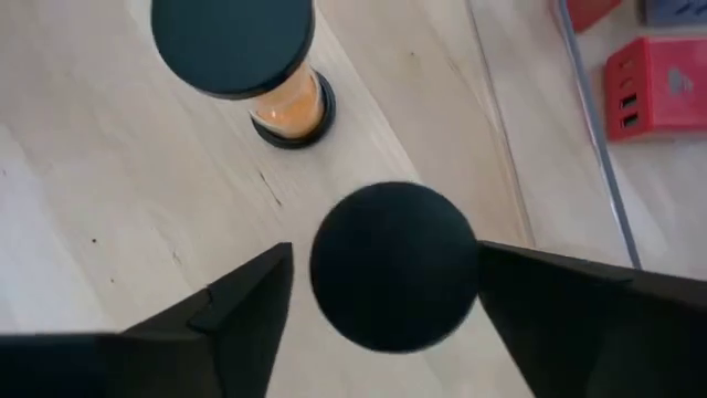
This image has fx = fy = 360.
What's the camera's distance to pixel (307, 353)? 19.4 cm
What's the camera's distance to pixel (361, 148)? 19.7 cm
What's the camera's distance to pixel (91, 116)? 20.3 cm
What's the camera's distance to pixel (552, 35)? 19.5 cm
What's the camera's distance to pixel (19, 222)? 20.2 cm
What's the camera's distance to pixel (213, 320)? 6.1 cm
